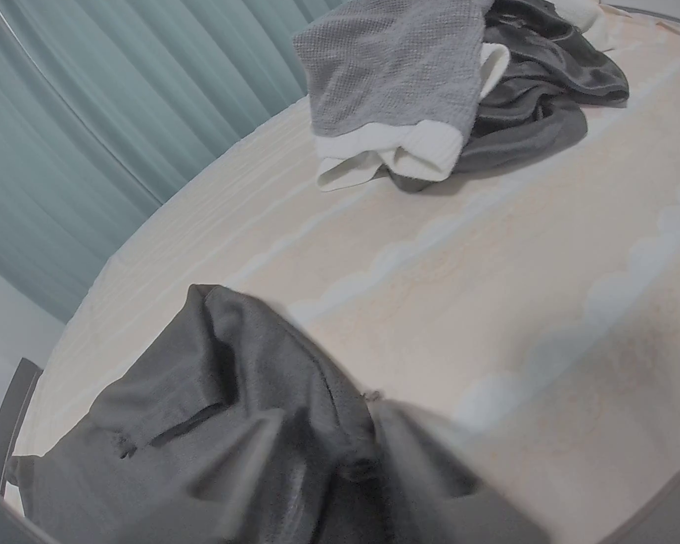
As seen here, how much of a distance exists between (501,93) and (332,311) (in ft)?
0.600

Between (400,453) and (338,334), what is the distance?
2.27 inches

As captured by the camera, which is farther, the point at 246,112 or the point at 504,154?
the point at 246,112

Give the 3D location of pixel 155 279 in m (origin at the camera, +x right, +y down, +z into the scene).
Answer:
(-0.265, 0.009, 0.316)

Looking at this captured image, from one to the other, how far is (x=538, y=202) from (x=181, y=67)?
145.1cm

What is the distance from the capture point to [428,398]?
0.081 metres

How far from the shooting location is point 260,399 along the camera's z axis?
0.121m

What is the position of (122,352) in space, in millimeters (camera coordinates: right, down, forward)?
(-248, 92, 226)

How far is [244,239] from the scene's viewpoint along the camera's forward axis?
9.28 inches

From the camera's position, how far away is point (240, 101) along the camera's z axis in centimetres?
106.4

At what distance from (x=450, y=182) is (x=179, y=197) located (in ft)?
3.028

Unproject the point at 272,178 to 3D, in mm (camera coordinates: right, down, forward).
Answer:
(-86, -121, 316)

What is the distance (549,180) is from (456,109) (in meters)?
0.064

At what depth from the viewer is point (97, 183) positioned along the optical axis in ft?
3.338

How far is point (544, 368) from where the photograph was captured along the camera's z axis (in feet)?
0.225

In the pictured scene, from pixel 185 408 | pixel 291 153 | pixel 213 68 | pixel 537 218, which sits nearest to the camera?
pixel 537 218

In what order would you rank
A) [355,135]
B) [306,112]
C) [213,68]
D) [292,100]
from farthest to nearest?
[292,100] → [213,68] → [306,112] → [355,135]

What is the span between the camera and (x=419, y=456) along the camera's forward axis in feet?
0.235

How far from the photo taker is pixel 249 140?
74.5 centimetres

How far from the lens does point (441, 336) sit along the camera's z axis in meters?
0.094

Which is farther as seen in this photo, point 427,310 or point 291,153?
point 291,153

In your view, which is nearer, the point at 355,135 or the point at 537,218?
the point at 537,218

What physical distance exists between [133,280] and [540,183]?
22.62 inches
